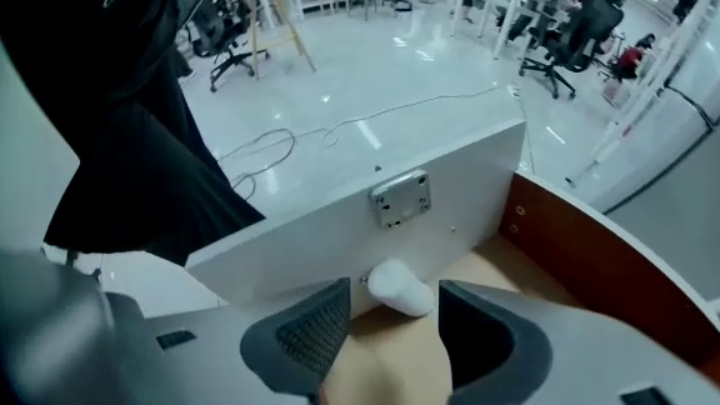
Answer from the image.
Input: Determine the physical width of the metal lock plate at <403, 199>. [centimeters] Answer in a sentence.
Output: The metal lock plate at <403, 199> is roughly 4.4 centimeters across.
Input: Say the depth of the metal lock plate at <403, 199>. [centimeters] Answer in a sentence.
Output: The camera is separated from the metal lock plate at <403, 199> by 13.0 centimeters.
